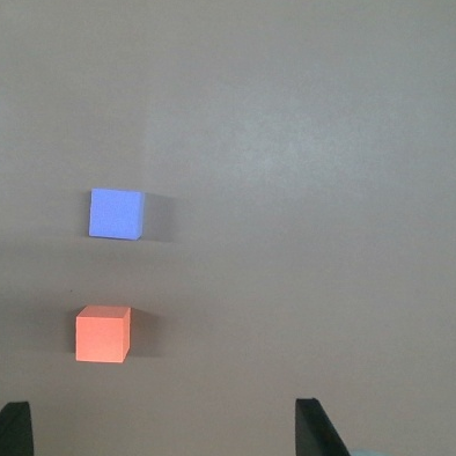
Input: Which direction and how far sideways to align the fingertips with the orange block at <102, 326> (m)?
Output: It's 0.104 metres to the left.
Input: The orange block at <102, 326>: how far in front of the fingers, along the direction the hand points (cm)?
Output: 41.1 centimetres from the fingertips.
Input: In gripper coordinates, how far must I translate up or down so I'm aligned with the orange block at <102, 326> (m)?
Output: Shift 0.095 metres down.
